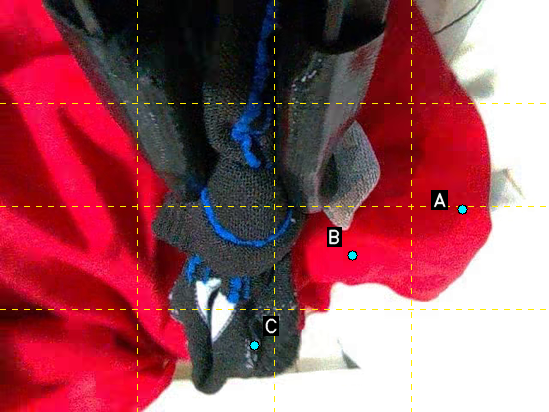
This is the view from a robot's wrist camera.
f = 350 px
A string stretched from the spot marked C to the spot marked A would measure 9.5 cm.
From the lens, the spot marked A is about 13.6 cm away.
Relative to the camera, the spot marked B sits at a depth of 13.7 cm.
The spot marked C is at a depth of 10.5 cm.
